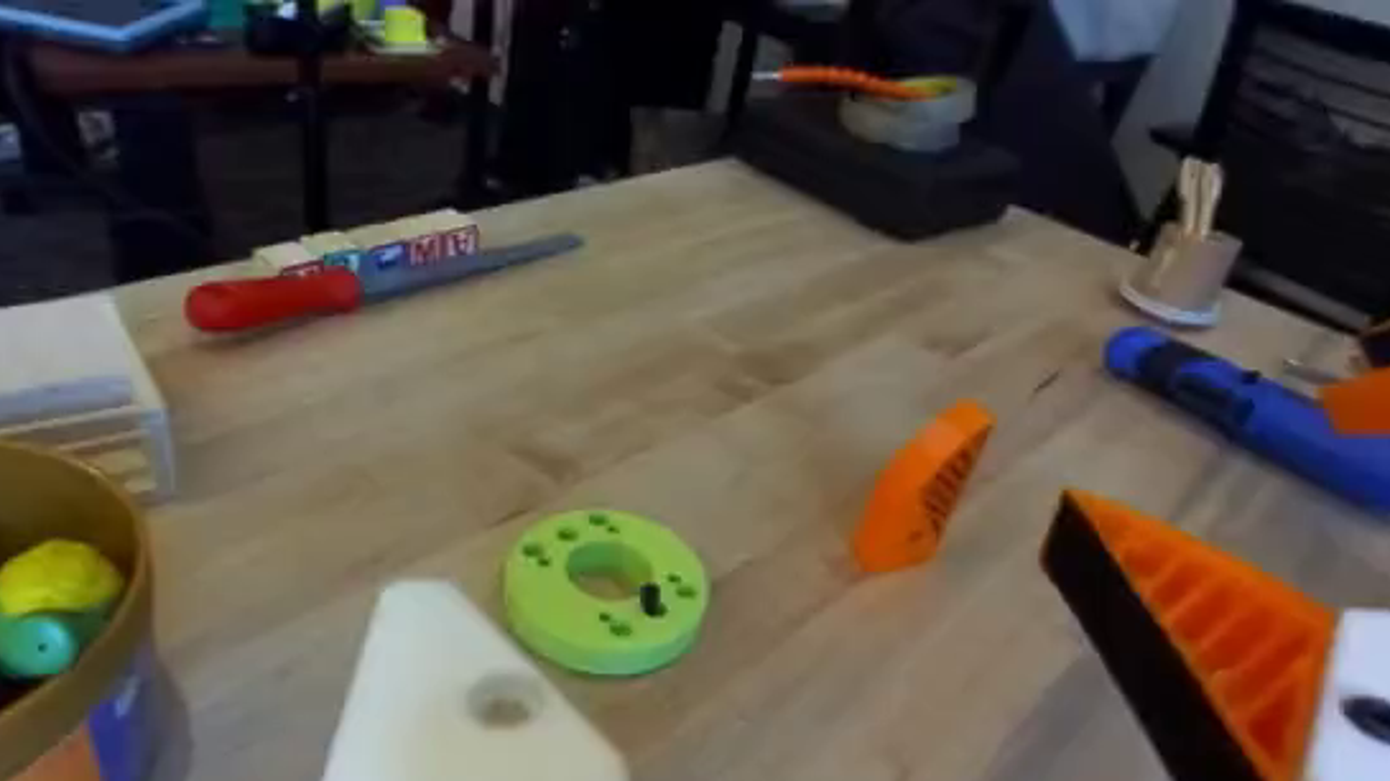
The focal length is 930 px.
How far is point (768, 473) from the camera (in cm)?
51.2
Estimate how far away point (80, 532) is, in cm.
29.9
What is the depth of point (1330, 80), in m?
1.339
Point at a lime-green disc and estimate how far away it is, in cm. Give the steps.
Position in the image: (605, 572)
Opposite edges: (506, 576), (705, 609)
Span in the image = sqrt((705 - 506)^2 + (609 - 576)^2) = 202 px
Physical span ≈ 8.5 cm
Distance = focal length * physical span / span in the image = 930 * 8.5 / 202 = 39.1 cm
